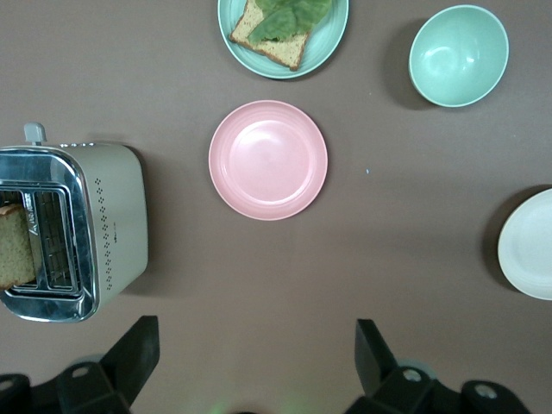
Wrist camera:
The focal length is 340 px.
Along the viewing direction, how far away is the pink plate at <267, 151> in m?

The picture puts the pink plate at <267, 151> at a depth of 0.574 m.

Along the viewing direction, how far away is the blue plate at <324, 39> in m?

The picture puts the blue plate at <324, 39> at a depth of 0.520 m.

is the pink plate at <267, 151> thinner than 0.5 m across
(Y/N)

Y

